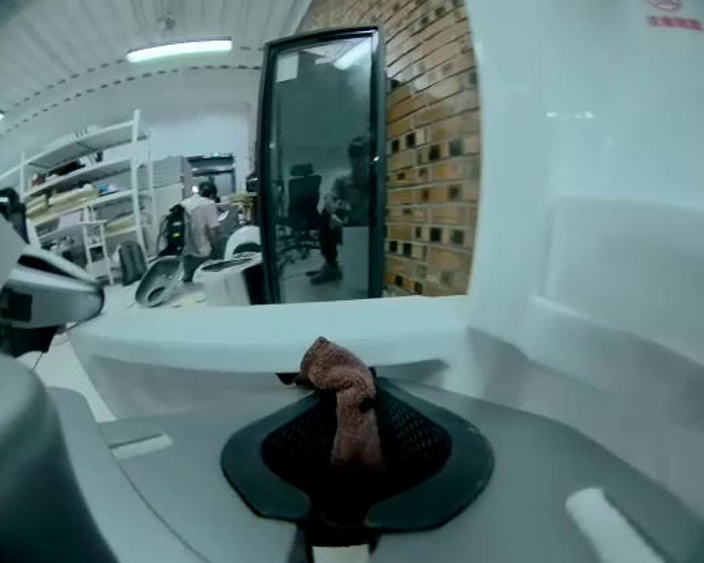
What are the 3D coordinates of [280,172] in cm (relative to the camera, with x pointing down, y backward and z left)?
(-32.0, -54.4, 21.2)

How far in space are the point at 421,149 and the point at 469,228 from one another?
0.285 meters

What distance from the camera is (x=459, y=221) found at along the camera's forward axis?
487mm

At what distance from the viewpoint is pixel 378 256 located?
1.813 ft

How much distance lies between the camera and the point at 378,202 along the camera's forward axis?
0.509 meters

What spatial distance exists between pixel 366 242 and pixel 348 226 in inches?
2.75

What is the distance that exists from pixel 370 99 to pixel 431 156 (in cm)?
23.5

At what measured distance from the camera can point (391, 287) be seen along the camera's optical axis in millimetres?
792

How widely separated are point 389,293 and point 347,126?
1.976ft

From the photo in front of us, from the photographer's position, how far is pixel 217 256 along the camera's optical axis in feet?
5.499

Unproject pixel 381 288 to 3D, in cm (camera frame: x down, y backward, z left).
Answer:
(2.2, -58.2, -8.4)

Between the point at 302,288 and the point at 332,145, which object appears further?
the point at 302,288

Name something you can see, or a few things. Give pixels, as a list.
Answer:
- cloth [335, 368]

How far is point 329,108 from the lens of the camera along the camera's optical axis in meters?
0.474

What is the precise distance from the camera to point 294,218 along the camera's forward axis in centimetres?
58.7

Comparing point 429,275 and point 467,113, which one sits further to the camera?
point 429,275

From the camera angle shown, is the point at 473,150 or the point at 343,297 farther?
the point at 343,297

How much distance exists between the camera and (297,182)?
55.2 centimetres
